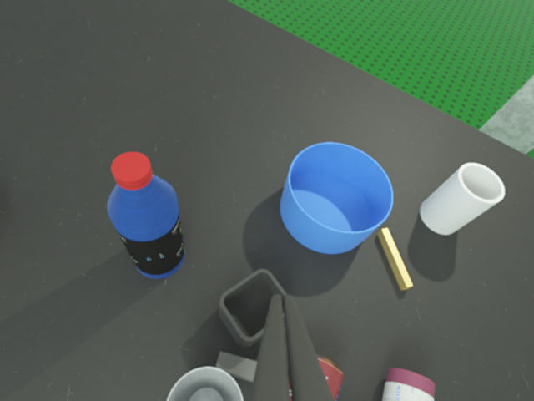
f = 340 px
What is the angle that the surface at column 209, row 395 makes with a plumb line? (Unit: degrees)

90°

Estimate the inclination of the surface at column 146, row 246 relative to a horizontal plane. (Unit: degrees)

90°

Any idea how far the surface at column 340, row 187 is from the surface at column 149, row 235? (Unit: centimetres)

31.7cm

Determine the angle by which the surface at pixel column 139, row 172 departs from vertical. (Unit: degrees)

89°

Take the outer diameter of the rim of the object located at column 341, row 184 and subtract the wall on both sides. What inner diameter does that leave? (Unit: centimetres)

14.1cm

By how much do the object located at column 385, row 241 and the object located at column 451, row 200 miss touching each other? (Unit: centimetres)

7.8cm

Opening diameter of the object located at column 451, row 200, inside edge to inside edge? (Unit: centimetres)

5.7cm

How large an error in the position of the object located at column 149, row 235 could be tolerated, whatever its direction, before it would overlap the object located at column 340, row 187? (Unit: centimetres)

14.2cm

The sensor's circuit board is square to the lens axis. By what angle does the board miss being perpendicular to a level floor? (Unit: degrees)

58°

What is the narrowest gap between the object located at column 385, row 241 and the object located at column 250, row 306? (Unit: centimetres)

17.0cm

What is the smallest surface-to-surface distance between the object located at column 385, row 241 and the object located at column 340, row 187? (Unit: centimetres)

1.5cm

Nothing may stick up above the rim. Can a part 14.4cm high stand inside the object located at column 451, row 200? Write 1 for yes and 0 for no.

0

